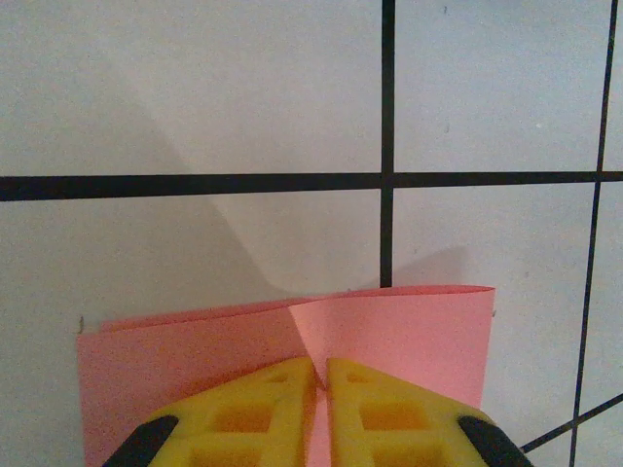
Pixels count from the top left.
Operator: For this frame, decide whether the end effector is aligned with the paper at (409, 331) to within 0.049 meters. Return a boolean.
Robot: True
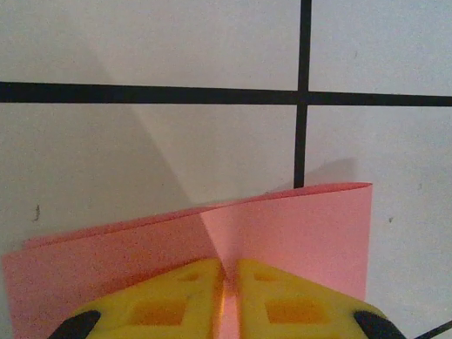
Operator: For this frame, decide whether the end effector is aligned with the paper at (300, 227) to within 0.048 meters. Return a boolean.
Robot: True
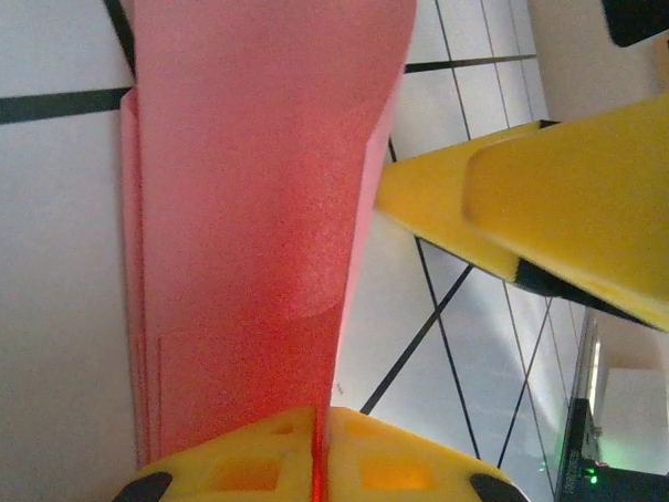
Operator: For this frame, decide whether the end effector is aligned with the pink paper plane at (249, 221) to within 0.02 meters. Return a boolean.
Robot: False
